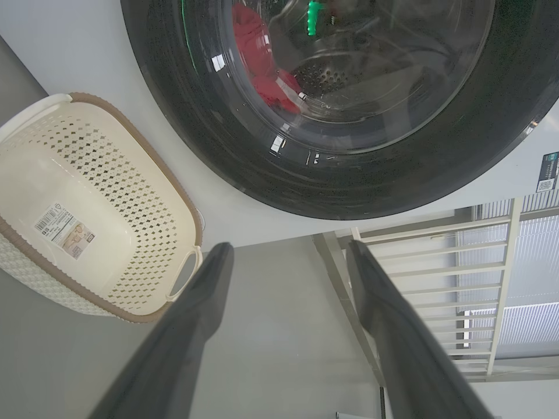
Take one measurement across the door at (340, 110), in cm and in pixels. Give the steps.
Actual size ~ 46.3 cm
Opposite edges: (161, 110), (549, 110)
Size in the image = 549 - 161 = 388 px
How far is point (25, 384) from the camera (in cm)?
35.4
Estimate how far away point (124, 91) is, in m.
0.402
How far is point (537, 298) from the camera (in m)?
1.920
